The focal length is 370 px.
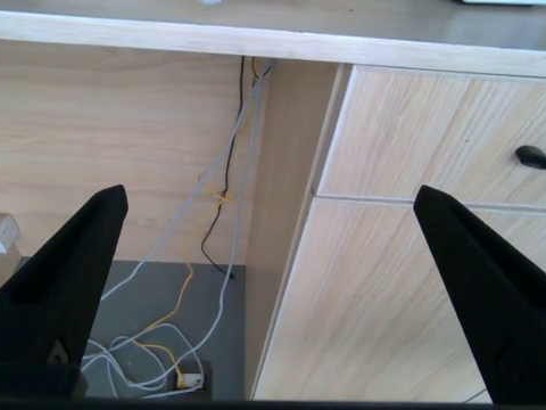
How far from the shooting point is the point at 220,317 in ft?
3.580

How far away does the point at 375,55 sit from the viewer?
0.890 ft

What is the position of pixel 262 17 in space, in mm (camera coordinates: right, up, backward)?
(-8, 133, -275)

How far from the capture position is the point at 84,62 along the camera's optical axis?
0.728 m

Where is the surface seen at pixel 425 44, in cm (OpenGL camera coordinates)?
(10.3, 10.8, -26.7)

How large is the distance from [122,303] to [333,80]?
1.002 m

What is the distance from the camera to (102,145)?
86.8 centimetres

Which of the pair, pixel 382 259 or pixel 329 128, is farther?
pixel 382 259

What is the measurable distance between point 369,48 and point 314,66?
0.102 meters

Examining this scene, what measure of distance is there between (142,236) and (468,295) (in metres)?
1.091

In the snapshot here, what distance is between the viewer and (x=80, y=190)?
0.969 metres

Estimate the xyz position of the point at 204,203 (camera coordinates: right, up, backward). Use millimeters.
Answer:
(-185, 1, -1008)

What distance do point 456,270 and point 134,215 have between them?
1.031 meters

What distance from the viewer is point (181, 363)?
99.9 centimetres

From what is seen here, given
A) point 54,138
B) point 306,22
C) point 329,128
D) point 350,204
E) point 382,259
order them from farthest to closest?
point 54,138, point 382,259, point 350,204, point 329,128, point 306,22

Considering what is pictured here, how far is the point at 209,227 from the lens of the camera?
1.079 metres

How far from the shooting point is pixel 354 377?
0.700 m

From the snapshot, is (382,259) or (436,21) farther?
(382,259)

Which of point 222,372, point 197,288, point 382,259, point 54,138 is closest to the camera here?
point 382,259

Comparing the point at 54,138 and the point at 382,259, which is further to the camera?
the point at 54,138

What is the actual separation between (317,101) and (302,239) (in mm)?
155

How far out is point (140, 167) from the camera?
0.918 metres

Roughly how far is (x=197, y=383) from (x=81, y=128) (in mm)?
697
